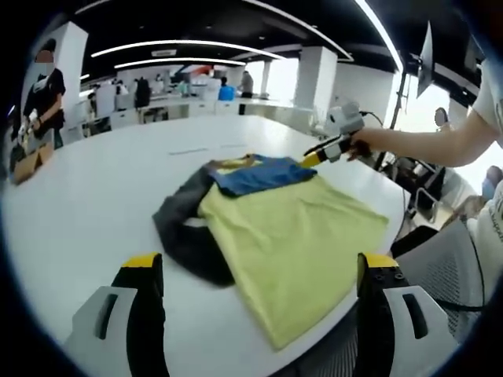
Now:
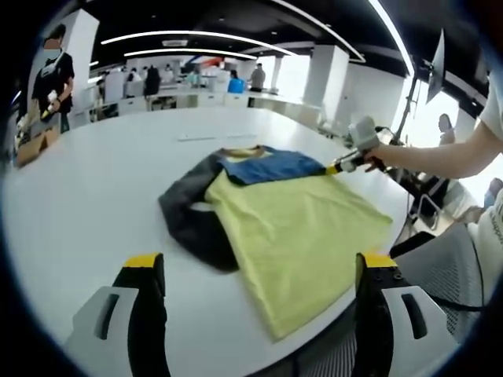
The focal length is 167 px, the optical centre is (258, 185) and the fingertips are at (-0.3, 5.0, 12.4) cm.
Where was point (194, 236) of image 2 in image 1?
[189, 253]
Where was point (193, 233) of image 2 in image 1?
[188, 250]
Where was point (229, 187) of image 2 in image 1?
[220, 200]
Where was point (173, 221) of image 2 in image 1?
[167, 239]
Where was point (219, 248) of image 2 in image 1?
[214, 263]
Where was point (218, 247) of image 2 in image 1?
[213, 262]
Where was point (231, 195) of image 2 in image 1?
[223, 208]
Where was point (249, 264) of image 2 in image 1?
[245, 277]
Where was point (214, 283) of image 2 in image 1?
[212, 298]
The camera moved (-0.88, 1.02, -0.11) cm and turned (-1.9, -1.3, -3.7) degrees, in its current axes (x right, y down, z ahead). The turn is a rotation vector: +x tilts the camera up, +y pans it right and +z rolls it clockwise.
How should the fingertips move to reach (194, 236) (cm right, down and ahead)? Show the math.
Match in image 1: (189, 253)
Lens distortion: too large to triangulate
Depth ≈ 21.2 cm
Right of the camera ≈ -8.9 cm
Down from the camera ≈ 7.0 cm
Offset = (right, down, depth) − fingertips = (-8.9, 7.0, 21.2) − (-0.3, 5.0, 12.4) = (-8.6, 2.0, 8.8) cm
Would closing now pinch that exact spot? no
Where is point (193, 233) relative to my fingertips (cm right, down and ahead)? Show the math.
Match in image 1: (188, 250)
Lens distortion: too large to triangulate
Depth ≈ 21.4 cm
Right of the camera ≈ -9.1 cm
Down from the camera ≈ 6.7 cm
Offset = (right, down, depth) − fingertips = (-9.1, 6.7, 21.4) − (-0.3, 5.0, 12.4) = (-8.8, 1.7, 9.0) cm
Would closing now pinch that exact spot? no
